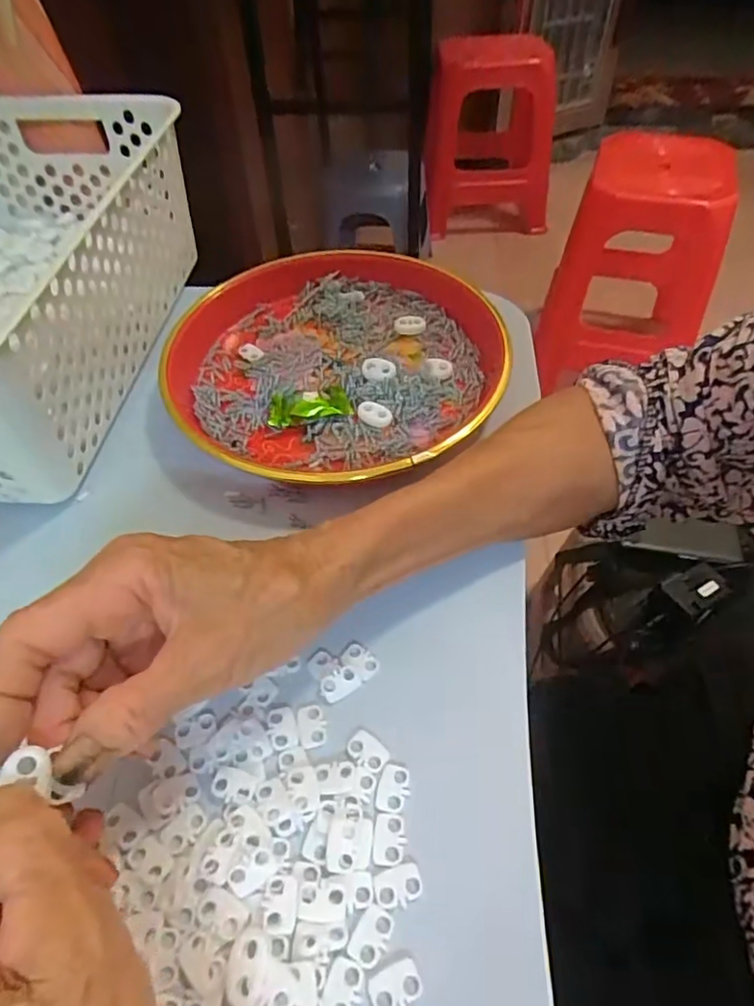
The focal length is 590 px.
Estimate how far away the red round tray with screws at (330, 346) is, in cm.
38.8
